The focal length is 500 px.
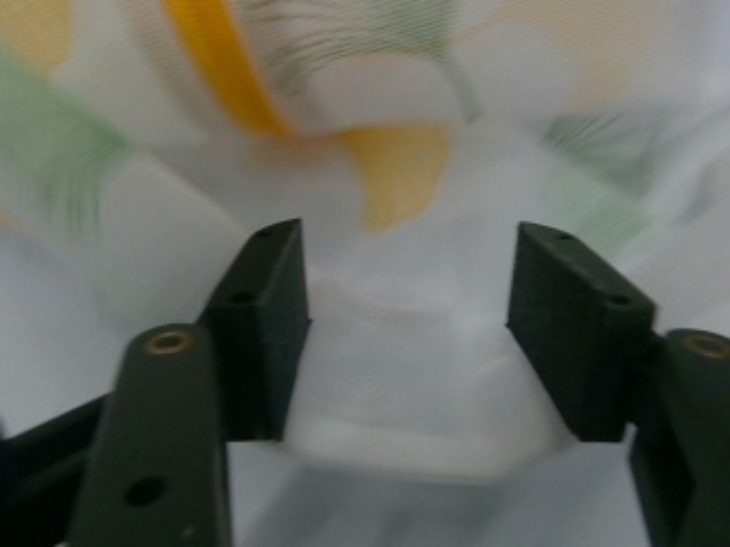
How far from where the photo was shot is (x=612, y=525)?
0.111 meters

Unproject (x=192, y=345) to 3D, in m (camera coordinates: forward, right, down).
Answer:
(0.075, -0.026, 0.011)

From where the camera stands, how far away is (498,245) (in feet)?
0.491

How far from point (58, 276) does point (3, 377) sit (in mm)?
30

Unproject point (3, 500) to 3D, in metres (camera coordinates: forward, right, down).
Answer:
(0.060, -0.043, 0.027)

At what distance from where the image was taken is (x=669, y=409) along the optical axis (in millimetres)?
64

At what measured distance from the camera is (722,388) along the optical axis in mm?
64

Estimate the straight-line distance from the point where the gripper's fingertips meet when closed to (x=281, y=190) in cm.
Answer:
7.5

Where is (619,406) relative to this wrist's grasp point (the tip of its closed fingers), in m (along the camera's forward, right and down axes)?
(-0.032, 0.029, 0.020)

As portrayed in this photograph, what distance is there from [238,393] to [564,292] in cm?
5.9

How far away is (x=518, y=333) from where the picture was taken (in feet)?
0.345

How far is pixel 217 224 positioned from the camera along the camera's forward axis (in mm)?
132

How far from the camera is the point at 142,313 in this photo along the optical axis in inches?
5.06

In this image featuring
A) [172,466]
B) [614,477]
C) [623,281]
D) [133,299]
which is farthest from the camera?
[133,299]

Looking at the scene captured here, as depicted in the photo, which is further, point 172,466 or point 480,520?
point 480,520

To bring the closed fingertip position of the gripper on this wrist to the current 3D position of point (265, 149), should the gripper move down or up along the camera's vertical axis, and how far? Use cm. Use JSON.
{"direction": "up", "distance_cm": 4.5}

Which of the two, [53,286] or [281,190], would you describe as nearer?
[53,286]

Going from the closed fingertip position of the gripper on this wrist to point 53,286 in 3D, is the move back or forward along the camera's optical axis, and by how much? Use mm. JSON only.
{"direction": "forward", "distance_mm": 25}

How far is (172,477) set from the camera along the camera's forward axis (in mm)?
53

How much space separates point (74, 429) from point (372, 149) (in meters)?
0.125

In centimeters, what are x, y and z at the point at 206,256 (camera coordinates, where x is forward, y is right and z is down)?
(13.1, -4.1, -0.4)

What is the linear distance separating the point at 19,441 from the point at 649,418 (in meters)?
0.086

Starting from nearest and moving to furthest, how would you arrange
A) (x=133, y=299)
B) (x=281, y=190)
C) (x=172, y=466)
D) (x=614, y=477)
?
(x=172, y=466)
(x=614, y=477)
(x=133, y=299)
(x=281, y=190)

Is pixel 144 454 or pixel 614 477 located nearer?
pixel 144 454

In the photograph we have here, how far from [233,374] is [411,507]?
4.7cm

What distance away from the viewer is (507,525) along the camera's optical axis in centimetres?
9.8

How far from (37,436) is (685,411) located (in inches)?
3.32
